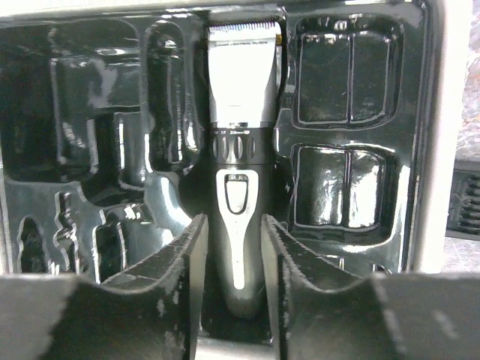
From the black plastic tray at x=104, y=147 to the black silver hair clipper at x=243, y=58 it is 111 mm.
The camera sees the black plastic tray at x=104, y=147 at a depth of 199 mm.
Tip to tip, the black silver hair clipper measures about 172 mm.
